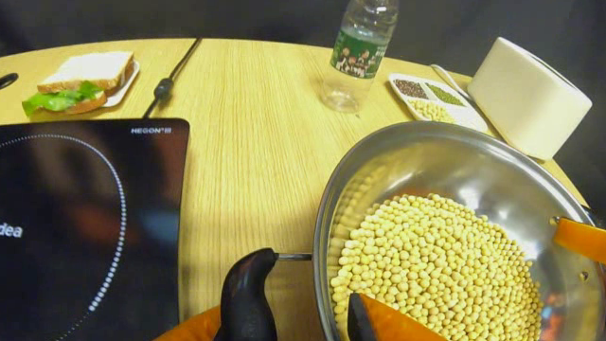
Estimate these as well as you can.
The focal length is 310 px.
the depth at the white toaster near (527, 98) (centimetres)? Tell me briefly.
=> The estimated depth of the white toaster near (527, 98) from the camera is 37.5 centimetres.
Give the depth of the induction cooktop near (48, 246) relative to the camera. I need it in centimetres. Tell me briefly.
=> The range from the camera to the induction cooktop near (48, 246) is 12.7 centimetres.
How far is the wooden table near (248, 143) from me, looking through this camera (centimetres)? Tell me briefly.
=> From the viewpoint of this photo, the wooden table near (248, 143) is 30.6 centimetres away.
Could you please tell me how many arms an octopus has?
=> An octopus has eight arms.
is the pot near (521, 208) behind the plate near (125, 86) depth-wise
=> no
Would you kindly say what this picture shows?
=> It shows a wooden table with a metal pan of pale yellow beans, a black cooktop, a sandwich, a plastic bottle, a divided tray of beans and grains, and a cream-colored appliance.
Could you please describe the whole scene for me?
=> A metal pan full of pale yellow beans sits at the front of a light wooden table, with a black induction cooktop to its left. Farther back are a sandwich, a clear plastic bottle with a green label, a divided white tray holding beans and grains, and a cream-colored appliance that looks like a toaster. Orange and black gripper parts show near the bottom and right edges.
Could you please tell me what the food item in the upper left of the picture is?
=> A sandwich with lettuce
